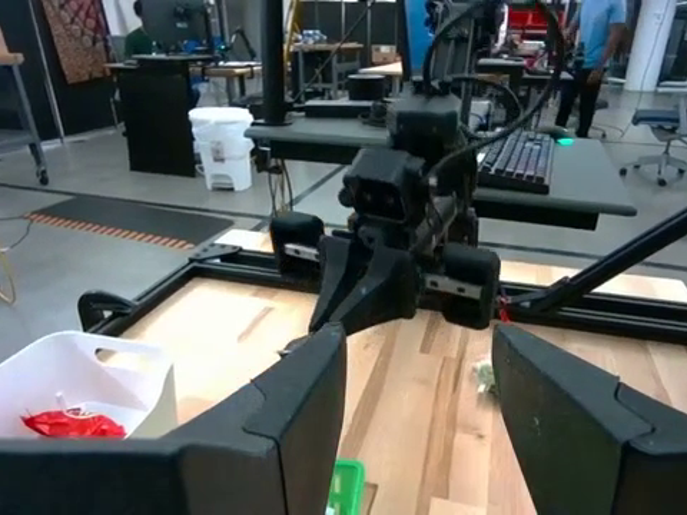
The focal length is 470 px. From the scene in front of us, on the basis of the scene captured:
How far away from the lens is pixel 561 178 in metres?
0.975

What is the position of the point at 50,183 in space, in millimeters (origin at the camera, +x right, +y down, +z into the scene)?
(-2543, -643, 4229)

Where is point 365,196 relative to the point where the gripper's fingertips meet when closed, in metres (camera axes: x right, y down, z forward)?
(-0.002, -0.065, 0.236)

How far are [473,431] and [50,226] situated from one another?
368.8 cm

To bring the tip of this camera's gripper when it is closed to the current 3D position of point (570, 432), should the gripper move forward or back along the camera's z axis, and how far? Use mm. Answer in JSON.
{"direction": "back", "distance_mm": 40}

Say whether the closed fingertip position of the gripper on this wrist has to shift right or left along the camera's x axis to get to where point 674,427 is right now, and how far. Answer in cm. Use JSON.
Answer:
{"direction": "right", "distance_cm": 2.5}

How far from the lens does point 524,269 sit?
27.53 inches

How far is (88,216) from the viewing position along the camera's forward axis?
11.626ft

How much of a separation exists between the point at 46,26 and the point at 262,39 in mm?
4968

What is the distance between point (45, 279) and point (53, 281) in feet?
0.203

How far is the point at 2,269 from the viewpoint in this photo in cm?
281.0

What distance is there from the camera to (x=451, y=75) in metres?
0.430

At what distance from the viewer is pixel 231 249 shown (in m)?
0.765

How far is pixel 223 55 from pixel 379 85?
12.342ft

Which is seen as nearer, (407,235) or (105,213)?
(407,235)

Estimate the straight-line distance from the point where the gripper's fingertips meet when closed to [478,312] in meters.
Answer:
0.238

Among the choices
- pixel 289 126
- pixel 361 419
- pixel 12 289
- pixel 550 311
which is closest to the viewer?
pixel 361 419

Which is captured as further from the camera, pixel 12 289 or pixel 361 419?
pixel 12 289

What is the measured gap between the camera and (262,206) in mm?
3603

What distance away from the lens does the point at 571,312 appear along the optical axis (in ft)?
1.863

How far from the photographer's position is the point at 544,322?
57.3 cm

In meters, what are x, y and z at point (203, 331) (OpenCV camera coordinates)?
(-0.173, 0.092, 0.594)

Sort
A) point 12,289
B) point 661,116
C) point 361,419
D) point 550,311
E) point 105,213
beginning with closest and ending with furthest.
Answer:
point 361,419
point 550,311
point 12,289
point 105,213
point 661,116

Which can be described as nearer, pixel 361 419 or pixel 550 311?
pixel 361 419

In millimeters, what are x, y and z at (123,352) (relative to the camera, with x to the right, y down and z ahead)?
(-205, 90, 449)

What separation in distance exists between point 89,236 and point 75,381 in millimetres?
3122

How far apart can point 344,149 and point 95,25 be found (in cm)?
539.9
